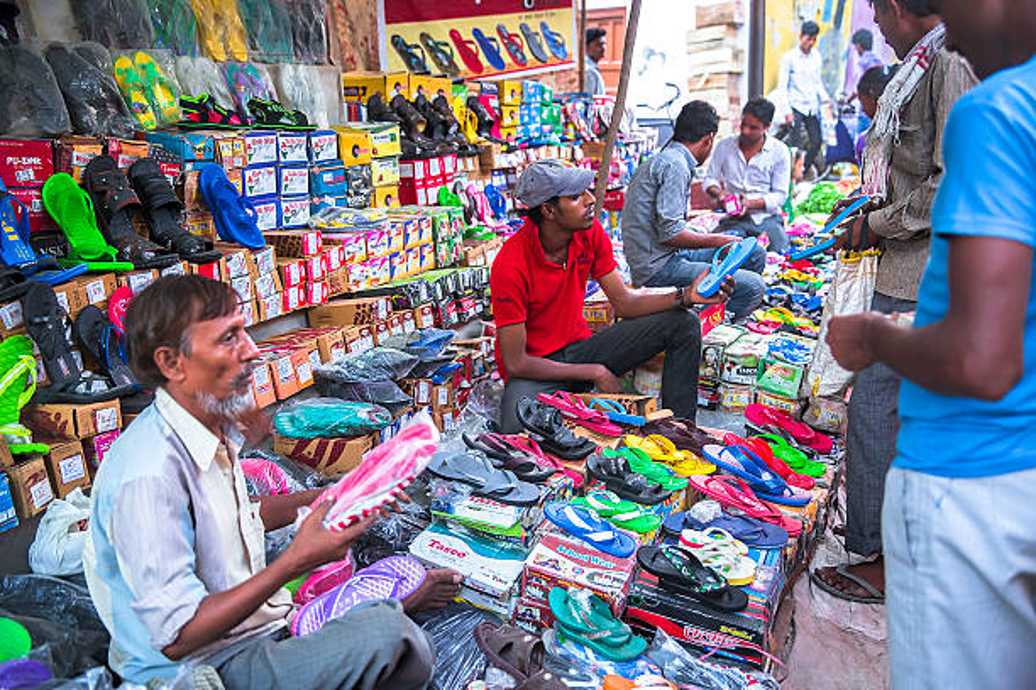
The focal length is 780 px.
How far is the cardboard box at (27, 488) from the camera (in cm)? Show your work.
Opposite edges: (23, 460), (37, 515)
Physical size ≈ 17.6 cm
Apparent size = √((37 − 23)² + (515 − 460)²) = 57 px
Depth = focal length × physical size ÷ apparent size = 780 × 17.6 ÷ 57 = 240.8 cm
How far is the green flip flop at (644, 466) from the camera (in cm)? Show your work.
Opposite edges: (608, 449), (682, 489)
Physical size ≈ 32.3 cm
Apparent size = √((682 − 608)² + (489 − 449)²) = 84 px
Depth = focal length × physical size ÷ apparent size = 780 × 32.3 ÷ 84 = 299.9 cm
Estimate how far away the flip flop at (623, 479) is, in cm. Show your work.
Opposite edges: (591, 455), (661, 503)
Physical size ≈ 30.5 cm
Apparent size = √((661 − 591)² + (503 − 455)²) = 85 px
Depth = focal length × physical size ÷ apparent size = 780 × 30.5 ÷ 85 = 279.9 cm
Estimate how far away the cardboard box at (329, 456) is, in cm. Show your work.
Opposite edges: (272, 446), (373, 446)
Physical size ≈ 39.6 cm
Apparent size = 373 − 272 = 101 px
Depth = focal length × physical size ÷ apparent size = 780 × 39.6 ÷ 101 = 305.8 cm
